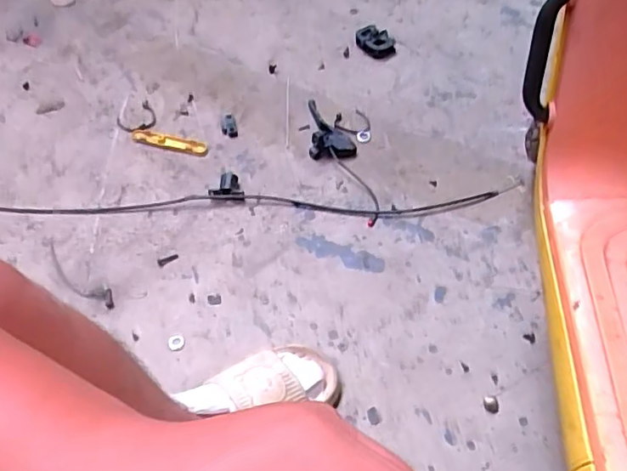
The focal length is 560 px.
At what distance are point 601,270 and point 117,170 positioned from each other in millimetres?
817

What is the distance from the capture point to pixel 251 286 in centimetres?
90.9

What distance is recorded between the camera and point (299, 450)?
163mm

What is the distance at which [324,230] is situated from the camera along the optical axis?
0.94m

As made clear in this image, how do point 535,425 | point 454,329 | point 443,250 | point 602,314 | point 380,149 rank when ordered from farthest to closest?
point 380,149 → point 443,250 → point 454,329 → point 535,425 → point 602,314

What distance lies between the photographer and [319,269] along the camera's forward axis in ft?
2.98

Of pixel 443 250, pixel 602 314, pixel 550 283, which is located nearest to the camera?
pixel 602 314

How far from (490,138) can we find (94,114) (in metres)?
0.76

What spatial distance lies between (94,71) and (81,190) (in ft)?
1.04

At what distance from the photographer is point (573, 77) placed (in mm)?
592

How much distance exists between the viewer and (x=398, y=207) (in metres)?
0.96

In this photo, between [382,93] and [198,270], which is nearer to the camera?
[198,270]

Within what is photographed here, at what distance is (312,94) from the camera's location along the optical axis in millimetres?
1085

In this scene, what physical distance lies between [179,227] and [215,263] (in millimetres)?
97

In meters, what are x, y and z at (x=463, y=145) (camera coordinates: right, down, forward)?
(0.271, -0.162, 1.021)

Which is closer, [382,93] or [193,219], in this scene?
[193,219]

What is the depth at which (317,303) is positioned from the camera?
2.920 feet

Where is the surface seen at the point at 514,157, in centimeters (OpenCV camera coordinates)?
(36.1, -14.0, 101.5)

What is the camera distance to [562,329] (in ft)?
1.81

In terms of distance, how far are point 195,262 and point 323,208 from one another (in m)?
0.23

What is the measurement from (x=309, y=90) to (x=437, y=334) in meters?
0.54

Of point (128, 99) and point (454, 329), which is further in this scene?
point (128, 99)

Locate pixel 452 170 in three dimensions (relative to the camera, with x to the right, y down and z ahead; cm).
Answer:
(24.5, -11.5, 99.5)
